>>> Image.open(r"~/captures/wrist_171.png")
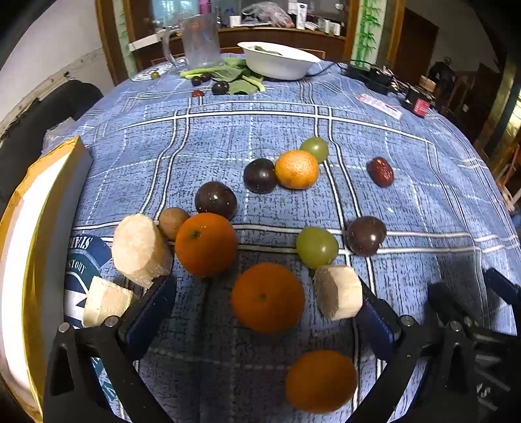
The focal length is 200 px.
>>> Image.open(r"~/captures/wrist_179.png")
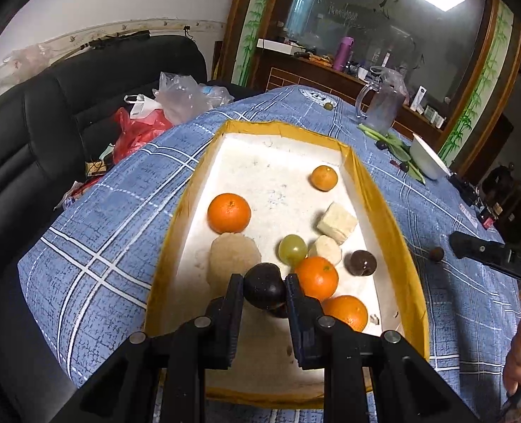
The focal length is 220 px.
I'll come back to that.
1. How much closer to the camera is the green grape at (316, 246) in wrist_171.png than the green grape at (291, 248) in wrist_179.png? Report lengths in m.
0.064
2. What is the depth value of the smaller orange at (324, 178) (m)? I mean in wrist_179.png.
0.251
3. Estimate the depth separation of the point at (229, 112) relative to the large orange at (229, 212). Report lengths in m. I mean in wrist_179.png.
0.174
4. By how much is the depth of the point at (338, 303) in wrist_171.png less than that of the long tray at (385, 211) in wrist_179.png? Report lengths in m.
0.121
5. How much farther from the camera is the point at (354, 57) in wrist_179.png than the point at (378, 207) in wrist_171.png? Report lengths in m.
0.827
